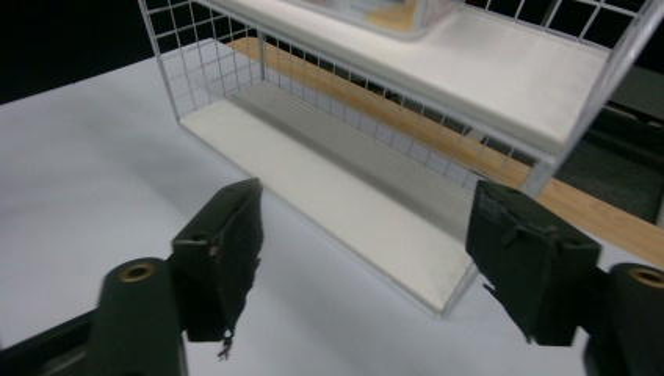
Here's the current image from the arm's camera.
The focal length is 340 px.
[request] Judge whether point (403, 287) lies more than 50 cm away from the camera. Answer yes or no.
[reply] no
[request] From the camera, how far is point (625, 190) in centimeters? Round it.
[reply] I'd estimate 147 cm.
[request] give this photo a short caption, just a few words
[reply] robot gripper facing a white wire-sided shelf
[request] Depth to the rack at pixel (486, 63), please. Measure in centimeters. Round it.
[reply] Roughly 22 cm.
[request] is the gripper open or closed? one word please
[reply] open
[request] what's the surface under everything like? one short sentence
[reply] it's a plain, smooth white tabletop.
